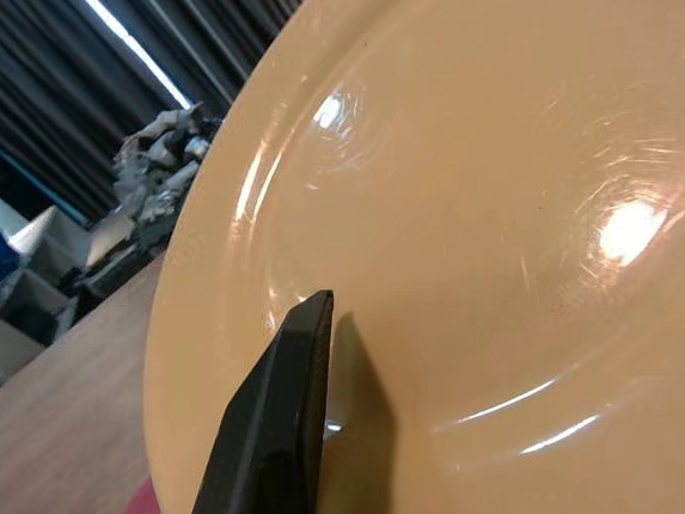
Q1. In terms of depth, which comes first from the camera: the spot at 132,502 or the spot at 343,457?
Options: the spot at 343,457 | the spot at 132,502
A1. the spot at 343,457

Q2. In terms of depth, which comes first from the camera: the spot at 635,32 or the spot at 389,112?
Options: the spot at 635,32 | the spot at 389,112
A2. the spot at 635,32

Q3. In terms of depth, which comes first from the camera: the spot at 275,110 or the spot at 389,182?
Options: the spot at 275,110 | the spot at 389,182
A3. the spot at 389,182

